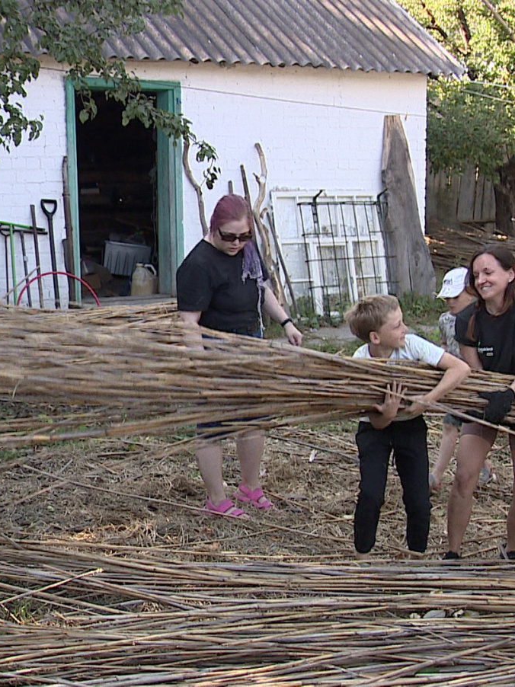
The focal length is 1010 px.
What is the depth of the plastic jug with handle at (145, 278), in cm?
1021.9
